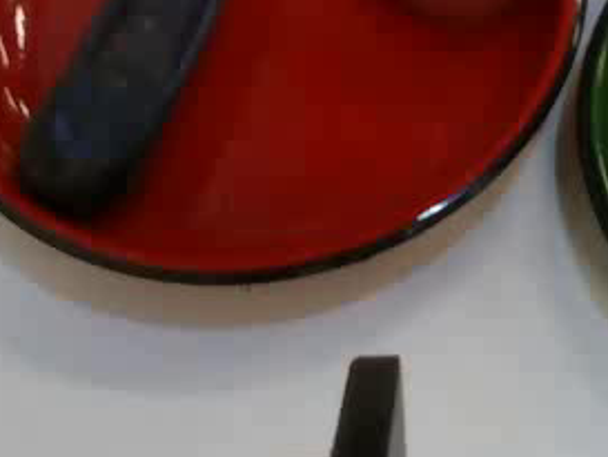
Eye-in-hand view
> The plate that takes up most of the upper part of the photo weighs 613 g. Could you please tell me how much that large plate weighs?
613 g
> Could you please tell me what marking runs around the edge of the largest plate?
A thin black rim
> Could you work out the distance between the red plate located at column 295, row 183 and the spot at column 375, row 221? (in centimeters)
~4.7cm
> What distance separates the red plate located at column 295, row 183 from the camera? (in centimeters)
That's 48.2cm.
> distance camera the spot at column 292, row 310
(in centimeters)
Somewhere near 46.5cm.
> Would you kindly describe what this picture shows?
A glossy red plate holding a long dark object sits on a white surface, with part of a green dish at the right edge and a dark gripper finger at the bottom.
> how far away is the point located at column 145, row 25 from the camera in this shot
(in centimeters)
About 47.4cm.
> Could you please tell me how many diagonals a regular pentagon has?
A regular pentagon has five diagonals.
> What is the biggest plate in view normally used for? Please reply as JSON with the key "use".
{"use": "serving or holding food"}
